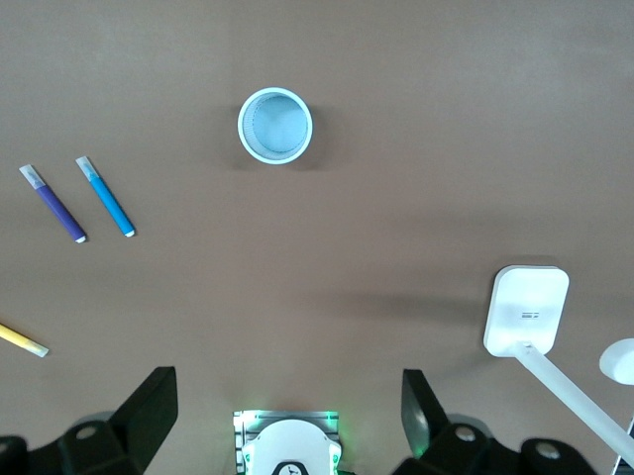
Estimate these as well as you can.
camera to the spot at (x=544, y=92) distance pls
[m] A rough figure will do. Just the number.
0.55

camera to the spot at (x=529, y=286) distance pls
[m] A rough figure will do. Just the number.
0.62

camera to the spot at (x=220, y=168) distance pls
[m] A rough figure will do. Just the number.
0.57

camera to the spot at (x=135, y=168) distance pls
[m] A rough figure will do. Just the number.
0.57

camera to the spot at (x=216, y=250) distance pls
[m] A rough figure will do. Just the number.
0.61

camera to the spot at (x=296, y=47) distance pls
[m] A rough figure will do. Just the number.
0.52

